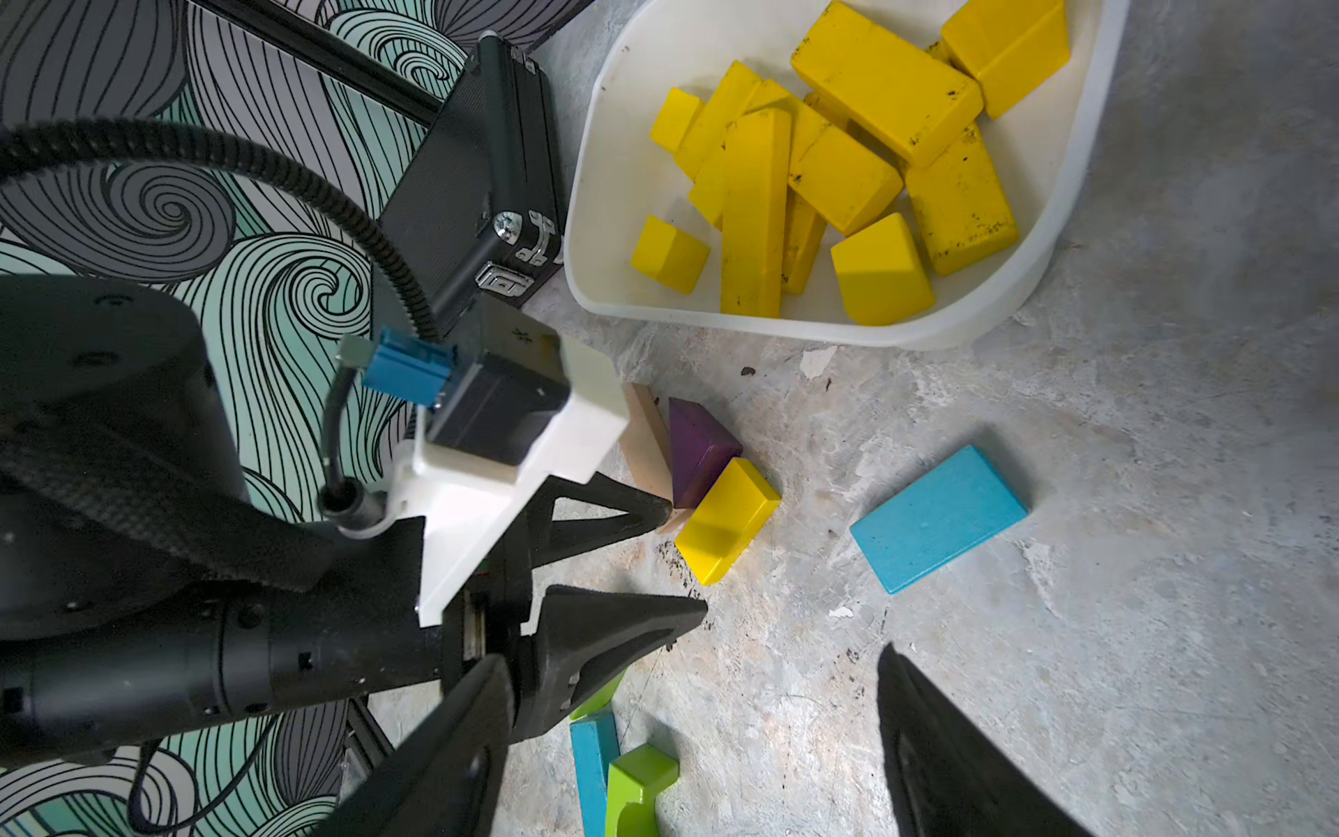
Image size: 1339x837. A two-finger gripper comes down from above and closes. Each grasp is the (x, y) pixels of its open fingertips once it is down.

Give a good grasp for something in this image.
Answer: [[897, 465], [982, 584]]

